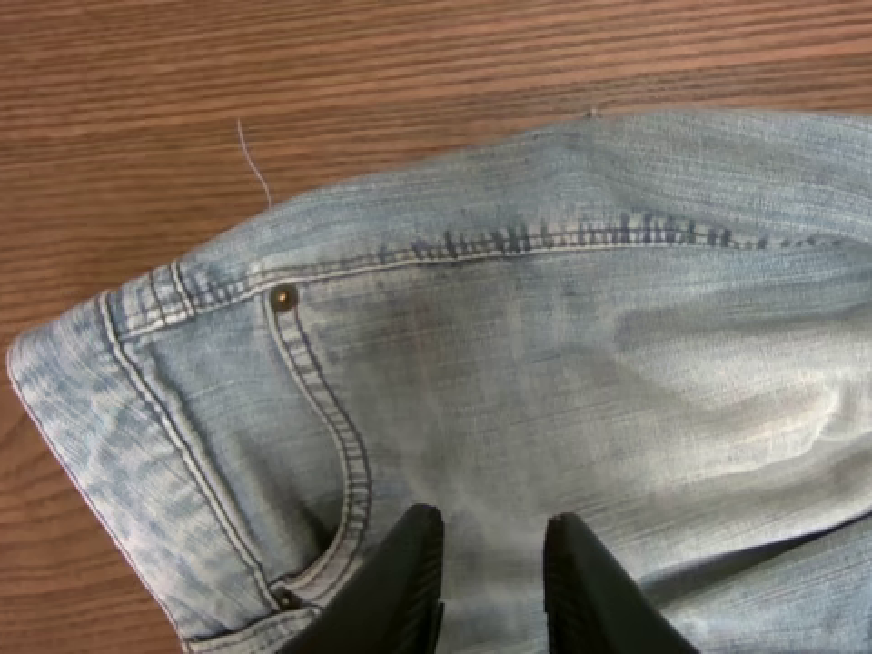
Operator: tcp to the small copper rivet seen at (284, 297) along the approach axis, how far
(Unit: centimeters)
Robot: 10.9 centimetres
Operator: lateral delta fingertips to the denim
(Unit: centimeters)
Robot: right: 6.8 centimetres
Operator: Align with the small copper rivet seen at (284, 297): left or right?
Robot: left
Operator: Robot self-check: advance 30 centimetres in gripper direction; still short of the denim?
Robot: nope
